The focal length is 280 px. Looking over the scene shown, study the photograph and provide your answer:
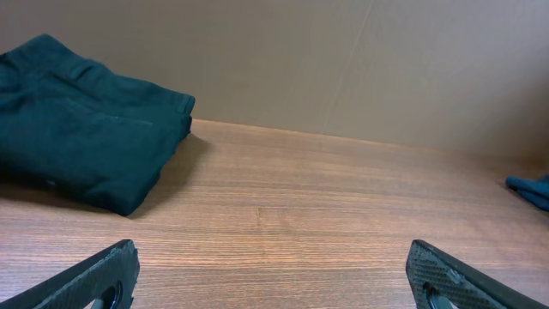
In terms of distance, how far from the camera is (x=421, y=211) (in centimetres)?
47.1

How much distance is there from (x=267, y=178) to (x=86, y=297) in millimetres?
389

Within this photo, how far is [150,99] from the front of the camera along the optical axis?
43.1 centimetres

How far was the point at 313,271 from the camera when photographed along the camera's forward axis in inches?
12.37

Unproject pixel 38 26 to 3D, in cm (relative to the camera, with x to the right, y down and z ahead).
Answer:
(-40.6, -22.1, 47.3)

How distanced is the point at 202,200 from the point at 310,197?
0.165m

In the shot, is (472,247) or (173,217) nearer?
(173,217)

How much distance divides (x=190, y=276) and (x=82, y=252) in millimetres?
109

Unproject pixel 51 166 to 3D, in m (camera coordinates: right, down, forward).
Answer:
(-0.242, 0.013, 0.298)

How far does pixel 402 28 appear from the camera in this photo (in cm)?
56.4

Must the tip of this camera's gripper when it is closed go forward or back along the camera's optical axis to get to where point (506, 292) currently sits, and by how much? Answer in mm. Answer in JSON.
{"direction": "back", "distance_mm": 35}

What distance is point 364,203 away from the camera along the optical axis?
45.4 cm

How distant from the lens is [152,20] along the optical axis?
49.1cm

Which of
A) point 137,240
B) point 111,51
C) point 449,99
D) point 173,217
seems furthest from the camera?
point 449,99

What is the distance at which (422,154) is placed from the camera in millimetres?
701

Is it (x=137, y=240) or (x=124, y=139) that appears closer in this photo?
(x=137, y=240)

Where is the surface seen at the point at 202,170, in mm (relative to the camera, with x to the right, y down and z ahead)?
(-114, 24, 439)

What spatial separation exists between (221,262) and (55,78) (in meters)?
0.349

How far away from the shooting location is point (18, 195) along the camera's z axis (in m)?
0.319

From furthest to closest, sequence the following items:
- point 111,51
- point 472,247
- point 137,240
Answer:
point 111,51 → point 472,247 → point 137,240

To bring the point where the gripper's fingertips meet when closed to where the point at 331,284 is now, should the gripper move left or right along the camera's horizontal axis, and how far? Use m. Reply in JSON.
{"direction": "right", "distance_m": 0.063}

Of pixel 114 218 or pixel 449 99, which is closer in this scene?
pixel 114 218

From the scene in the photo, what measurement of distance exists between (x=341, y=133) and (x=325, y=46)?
0.213 metres

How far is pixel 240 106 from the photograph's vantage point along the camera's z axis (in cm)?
60.4

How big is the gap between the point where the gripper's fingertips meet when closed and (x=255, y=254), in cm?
23.8

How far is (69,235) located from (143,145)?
0.125 m

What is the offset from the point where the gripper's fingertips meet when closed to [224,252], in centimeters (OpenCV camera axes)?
(-5.6, 7.5, 21.5)
